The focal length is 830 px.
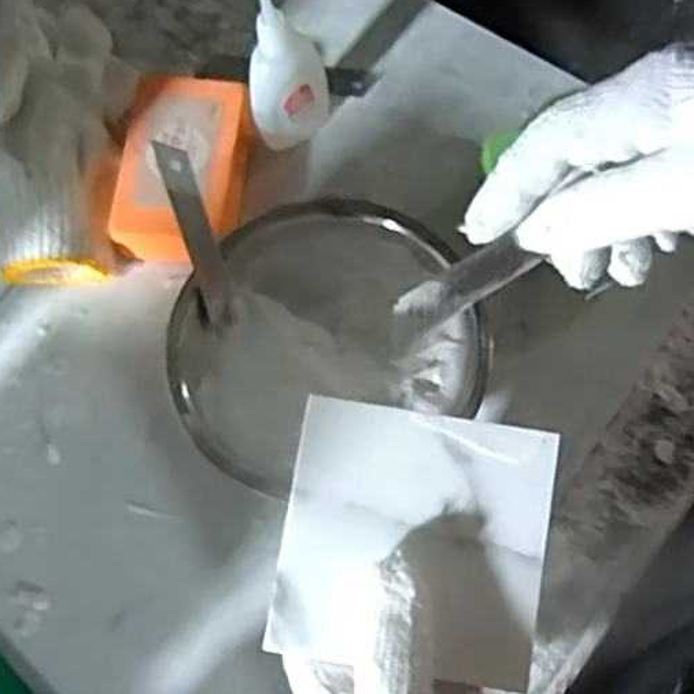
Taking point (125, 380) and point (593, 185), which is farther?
point (125, 380)

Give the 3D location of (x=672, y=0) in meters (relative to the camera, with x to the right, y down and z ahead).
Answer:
(0.572, -0.598, 1.512)

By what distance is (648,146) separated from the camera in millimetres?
312

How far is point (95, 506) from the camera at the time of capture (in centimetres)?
41.3

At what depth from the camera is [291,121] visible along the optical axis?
1.511 ft

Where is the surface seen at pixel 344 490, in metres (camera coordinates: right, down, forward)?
(-0.001, 0.056, 0.315)

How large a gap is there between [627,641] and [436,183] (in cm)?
29.2

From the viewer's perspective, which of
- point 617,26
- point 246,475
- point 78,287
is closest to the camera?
point 246,475

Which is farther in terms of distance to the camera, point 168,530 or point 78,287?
point 78,287

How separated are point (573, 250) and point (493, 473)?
9.6cm

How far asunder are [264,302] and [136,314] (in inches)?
2.93

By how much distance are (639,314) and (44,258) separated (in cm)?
30.3

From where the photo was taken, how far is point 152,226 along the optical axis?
1.413 feet

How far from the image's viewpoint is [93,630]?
0.392 metres

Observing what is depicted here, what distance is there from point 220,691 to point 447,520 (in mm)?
152

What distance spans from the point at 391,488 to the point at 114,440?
0.572ft

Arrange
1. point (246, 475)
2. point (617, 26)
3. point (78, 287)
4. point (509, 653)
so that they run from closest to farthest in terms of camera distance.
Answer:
1. point (509, 653)
2. point (246, 475)
3. point (78, 287)
4. point (617, 26)

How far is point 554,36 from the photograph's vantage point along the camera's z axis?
60.07 inches

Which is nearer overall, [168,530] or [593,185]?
[593,185]

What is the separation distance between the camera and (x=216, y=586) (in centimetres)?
39.4

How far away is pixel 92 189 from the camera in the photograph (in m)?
0.447

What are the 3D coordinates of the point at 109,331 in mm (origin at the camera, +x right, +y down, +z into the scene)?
(-125, -7, 445)

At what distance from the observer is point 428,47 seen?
1.624 ft
